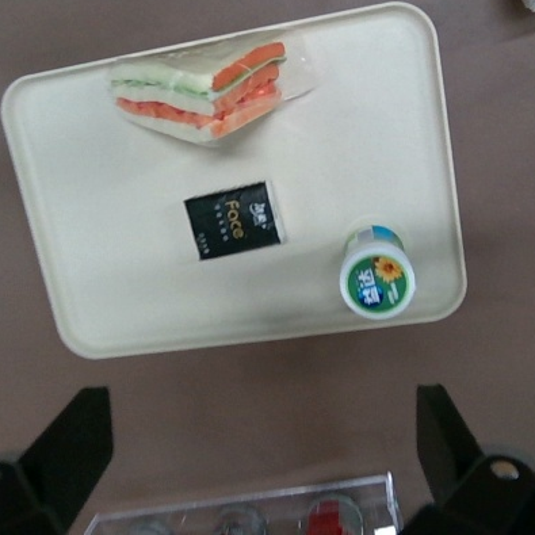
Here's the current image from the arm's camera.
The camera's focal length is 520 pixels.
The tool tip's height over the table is 0.304 m.
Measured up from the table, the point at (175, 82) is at 0.087 m.
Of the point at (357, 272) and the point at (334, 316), the point at (357, 272) is higher.
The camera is 0.444 m above the table.
